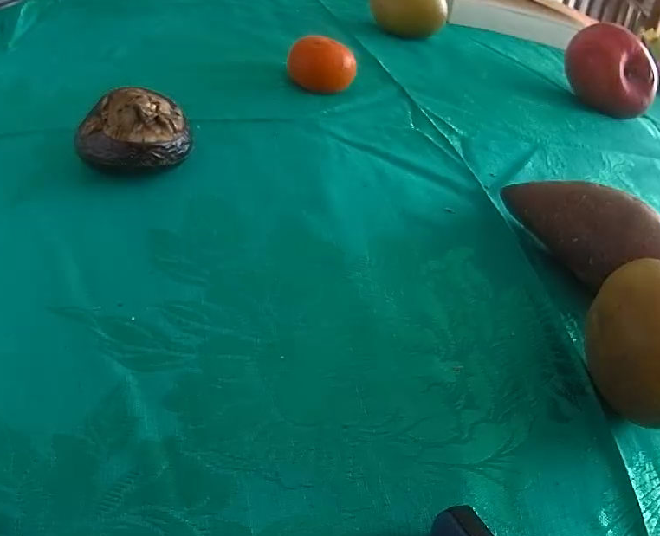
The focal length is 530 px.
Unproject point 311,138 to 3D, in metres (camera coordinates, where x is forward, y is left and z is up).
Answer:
(0.225, 0.006, 0.055)

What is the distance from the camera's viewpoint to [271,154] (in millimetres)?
210

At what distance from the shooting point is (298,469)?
117 millimetres

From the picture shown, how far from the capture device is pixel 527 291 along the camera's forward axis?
18.0 centimetres

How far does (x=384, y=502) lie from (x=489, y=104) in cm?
24.6

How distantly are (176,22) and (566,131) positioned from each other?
0.250m

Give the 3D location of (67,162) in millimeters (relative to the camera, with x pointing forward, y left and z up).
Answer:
(189, 99, 45)

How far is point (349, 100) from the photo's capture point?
0.258 m

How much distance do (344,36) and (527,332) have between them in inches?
9.60

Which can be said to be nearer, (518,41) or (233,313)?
(233,313)

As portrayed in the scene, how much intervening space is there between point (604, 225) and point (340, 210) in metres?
0.094

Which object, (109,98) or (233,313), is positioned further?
(109,98)

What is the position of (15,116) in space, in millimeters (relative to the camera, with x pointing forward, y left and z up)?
(212, 141, 77)

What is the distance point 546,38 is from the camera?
1.456 ft

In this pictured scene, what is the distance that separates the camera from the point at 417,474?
0.123 metres

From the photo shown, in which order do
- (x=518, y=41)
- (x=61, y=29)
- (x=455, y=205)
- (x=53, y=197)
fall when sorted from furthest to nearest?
(x=518, y=41) → (x=61, y=29) → (x=455, y=205) → (x=53, y=197)

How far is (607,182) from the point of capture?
26.2 cm

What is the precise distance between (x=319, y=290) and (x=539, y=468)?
82 mm

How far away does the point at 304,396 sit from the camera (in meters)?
0.133

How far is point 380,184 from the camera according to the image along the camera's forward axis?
208 millimetres

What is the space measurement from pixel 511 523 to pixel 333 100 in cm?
20.4

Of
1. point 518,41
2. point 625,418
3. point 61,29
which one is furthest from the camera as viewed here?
point 518,41

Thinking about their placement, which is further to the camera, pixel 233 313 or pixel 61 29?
pixel 61 29
